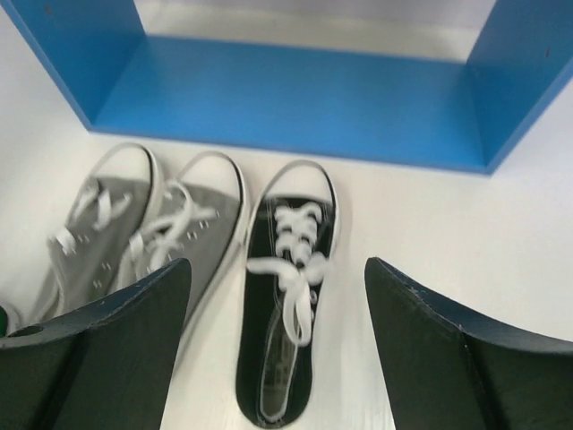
**Which direction, right or left, is a sideways-moving arm going if it passes over the inner black shoe at x=293, y=235 before the grey shoe at x=200, y=227?**
Left

**Which of the gripper's sides, left or right, faces away from the grey shoe at x=200, y=227 from the wrist camera's view?**
Right

